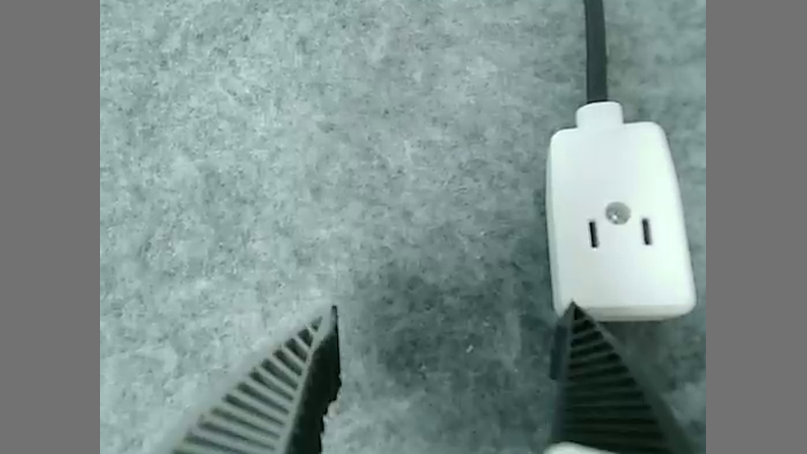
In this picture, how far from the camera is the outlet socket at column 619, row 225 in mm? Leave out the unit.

124

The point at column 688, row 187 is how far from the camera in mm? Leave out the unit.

141

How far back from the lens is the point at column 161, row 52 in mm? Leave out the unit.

180

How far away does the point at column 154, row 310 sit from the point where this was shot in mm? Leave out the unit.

157

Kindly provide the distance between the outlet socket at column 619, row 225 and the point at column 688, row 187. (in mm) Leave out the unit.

32

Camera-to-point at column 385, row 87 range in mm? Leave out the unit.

163

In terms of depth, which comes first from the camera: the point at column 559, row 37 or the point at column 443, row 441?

point at column 443, row 441

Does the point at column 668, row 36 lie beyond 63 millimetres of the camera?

yes

